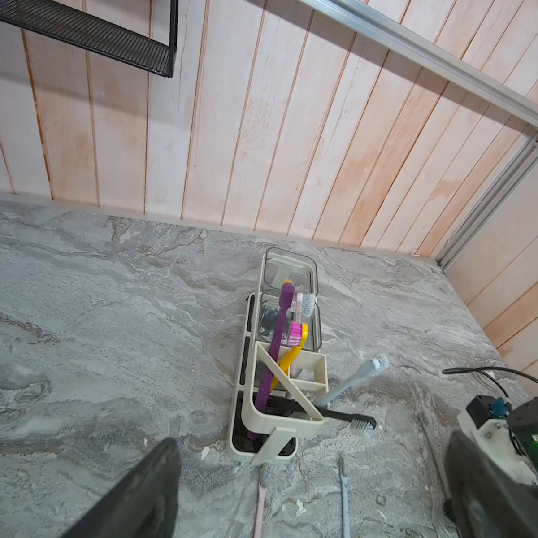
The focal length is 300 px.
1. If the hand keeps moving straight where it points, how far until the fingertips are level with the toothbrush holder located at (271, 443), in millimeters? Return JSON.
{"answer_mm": 132}
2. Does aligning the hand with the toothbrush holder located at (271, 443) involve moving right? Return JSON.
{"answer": false}
